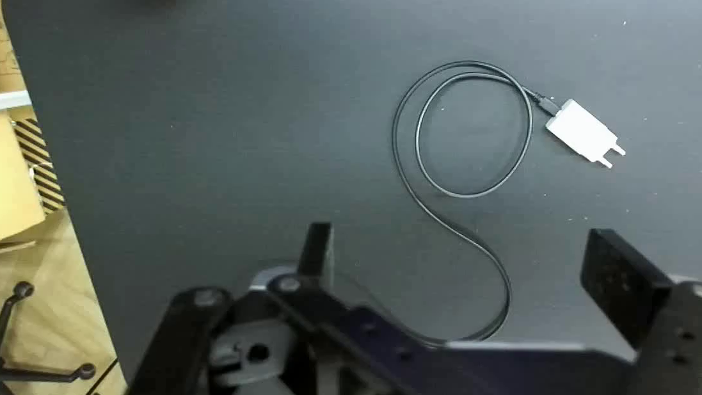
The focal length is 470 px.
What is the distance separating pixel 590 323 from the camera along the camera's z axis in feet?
1.966

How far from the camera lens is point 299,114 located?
59.3 centimetres

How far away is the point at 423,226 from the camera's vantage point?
607 mm

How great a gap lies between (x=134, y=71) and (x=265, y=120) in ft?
0.614

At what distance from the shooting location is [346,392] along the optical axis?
102 millimetres

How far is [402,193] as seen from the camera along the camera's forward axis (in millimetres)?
598

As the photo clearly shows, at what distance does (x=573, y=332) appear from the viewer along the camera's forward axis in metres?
0.611

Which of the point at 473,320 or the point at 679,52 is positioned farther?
the point at 473,320

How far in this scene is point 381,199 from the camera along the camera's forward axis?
608 mm

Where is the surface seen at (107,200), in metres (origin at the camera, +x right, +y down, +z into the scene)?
(-0.361, 0.004, 0.716)

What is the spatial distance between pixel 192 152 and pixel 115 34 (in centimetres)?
17.5

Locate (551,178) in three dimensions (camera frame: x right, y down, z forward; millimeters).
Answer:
(238, -23, 545)

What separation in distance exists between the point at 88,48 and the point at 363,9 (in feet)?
1.225

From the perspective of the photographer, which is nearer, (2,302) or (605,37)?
(605,37)

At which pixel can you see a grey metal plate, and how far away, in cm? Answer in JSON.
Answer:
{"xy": [274, 342], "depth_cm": 11.6}

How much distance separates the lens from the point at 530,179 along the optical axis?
552 millimetres

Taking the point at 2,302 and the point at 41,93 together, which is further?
the point at 2,302

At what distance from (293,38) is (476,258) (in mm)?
358
